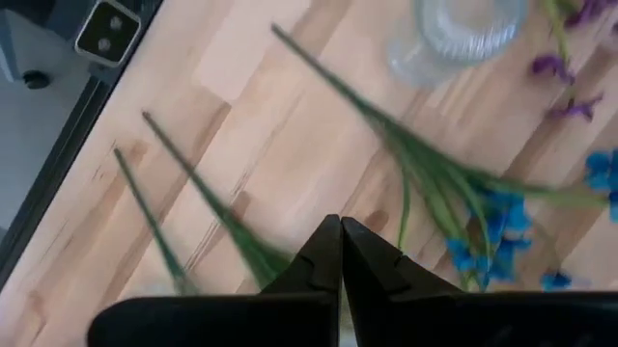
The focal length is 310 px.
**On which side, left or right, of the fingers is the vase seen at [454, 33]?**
Should be right.

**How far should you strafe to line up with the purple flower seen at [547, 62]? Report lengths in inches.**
I'd say 6.4 inches right.

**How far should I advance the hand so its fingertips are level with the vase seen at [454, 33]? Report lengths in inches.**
Something like 3.1 inches.

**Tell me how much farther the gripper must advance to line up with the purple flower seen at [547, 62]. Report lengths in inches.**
Approximately 6.0 inches.

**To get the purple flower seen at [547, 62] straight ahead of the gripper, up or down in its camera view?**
Needs to go up.

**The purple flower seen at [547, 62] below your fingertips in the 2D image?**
No.

